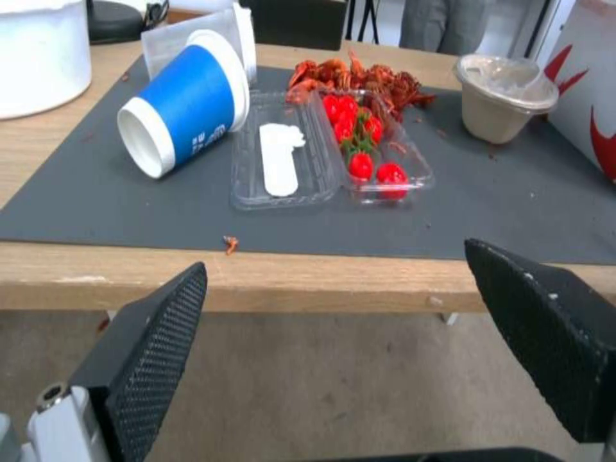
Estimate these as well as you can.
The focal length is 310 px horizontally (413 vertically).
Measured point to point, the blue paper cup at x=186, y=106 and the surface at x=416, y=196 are 0.251 m apart.
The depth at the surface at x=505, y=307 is 0.096 m.
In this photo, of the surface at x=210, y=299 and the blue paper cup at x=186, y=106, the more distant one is the blue paper cup at x=186, y=106.
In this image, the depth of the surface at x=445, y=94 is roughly 0.602 m.
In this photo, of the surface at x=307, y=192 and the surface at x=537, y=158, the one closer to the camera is the surface at x=307, y=192.
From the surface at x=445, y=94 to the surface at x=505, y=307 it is 0.591 m.
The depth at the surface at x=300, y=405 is 0.913 m.
